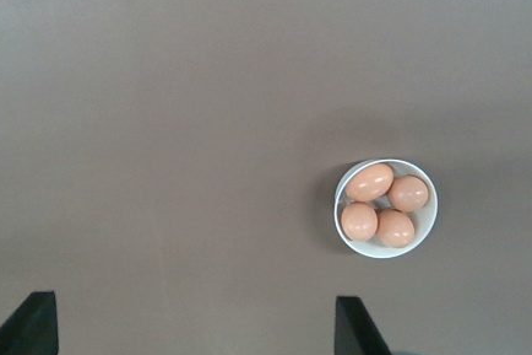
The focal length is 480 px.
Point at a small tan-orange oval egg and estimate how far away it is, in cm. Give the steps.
Pixel: (373, 179)
Edges: (349, 197), (392, 171)
Apparent size = √((392 - 349)² + (197 - 171)²) = 50 px
True size ≈ 5.7 cm
Depth = focal length × true size / apparent size = 480 × 5.7 / 50 = 54.7 cm
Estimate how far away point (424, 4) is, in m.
0.535
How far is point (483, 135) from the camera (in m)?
0.567
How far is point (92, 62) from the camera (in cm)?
54.0
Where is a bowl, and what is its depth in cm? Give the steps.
Pixel: (422, 219)
Edges: (334, 208), (437, 208)
Apparent size = 437 - 334 = 103 px
True size ≈ 11.8 cm
Depth = focal length × true size / apparent size = 480 × 11.8 / 103 = 55.0 cm
